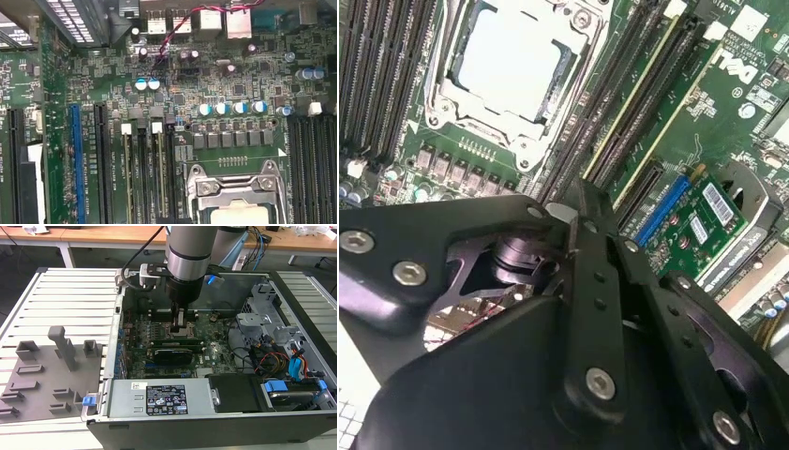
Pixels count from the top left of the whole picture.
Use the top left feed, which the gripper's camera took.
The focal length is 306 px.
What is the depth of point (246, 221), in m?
0.219
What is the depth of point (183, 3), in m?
0.200
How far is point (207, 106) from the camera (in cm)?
21.9
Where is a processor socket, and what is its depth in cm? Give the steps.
Location: (240, 221)
Endpoints: (191, 217), (286, 211)
Apparent size = sqrt((286 - 191)^2 + (217 - 211)^2) = 95 px
Physical size ≈ 7.0 cm
Depth = focal length * physical size / apparent size = 306 * 7.0 / 95 = 22.5 cm
